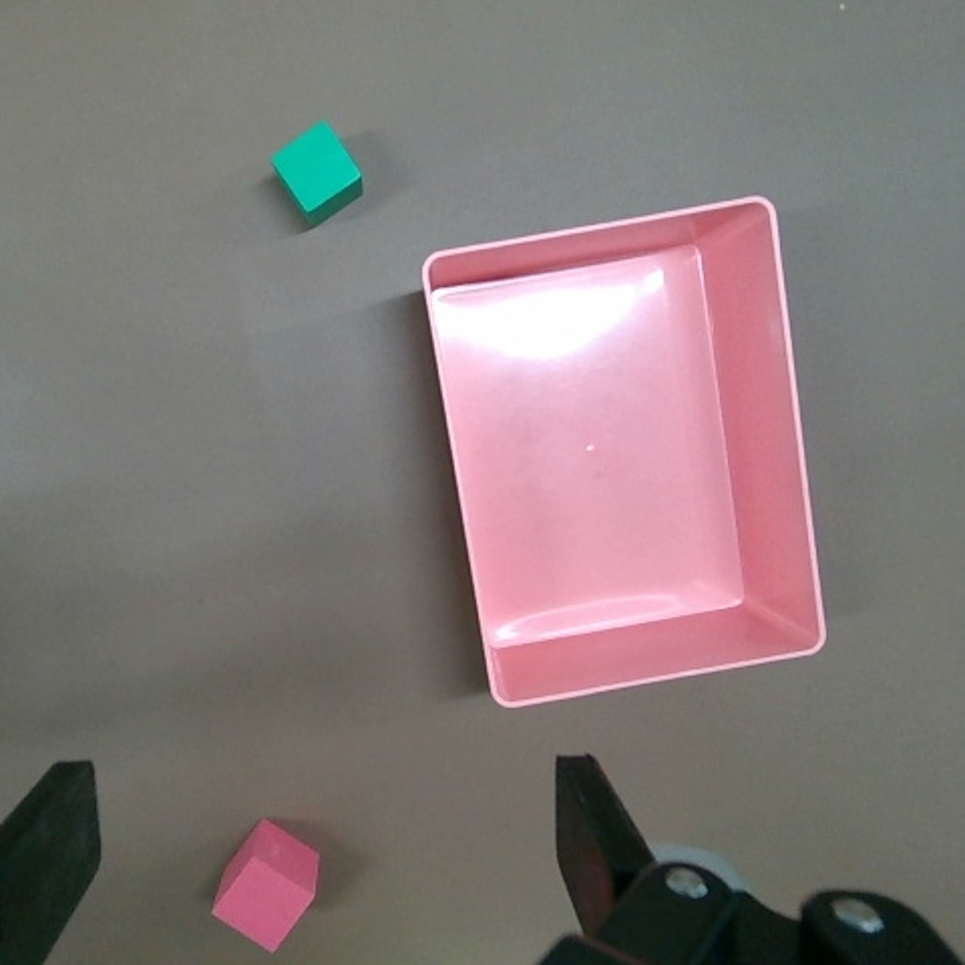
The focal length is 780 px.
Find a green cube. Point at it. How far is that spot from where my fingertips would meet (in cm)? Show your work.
Where the fingertips would meet: at (327, 768), depth ≈ 16.4 cm
Green cube: at (316, 169), depth ≈ 56.1 cm
Ahead = object depth - fingertip depth = 56.1 - 16.4 = 39.7 cm
Right of the fingertips ≈ -3.4 cm
Down from the fingertips ≈ -28.8 cm
Total distance = sqrt(ahead^2 + right^2 + down^2) = sqrt(39.7^2 + (-3.4)^2 + (-28.8)^2) = 49.2 cm
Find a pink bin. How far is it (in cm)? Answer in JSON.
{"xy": [624, 453], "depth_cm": 63.1}
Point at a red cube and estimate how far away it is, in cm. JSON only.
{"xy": [266, 887], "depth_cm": 60.6}
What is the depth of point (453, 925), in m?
0.679
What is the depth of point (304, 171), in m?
0.561
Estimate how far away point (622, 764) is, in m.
0.663
